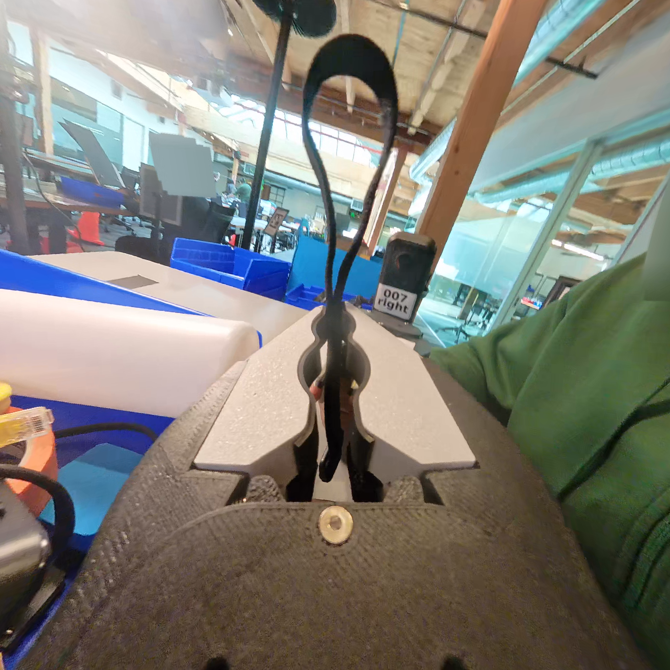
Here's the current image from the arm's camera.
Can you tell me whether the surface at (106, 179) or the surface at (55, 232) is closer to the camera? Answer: the surface at (55, 232)
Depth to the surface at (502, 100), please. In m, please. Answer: 1.42 m
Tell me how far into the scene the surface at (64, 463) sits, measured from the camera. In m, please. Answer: 0.19 m
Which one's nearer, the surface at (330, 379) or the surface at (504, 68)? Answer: the surface at (330, 379)
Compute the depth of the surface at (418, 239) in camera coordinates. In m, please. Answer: 0.25 m
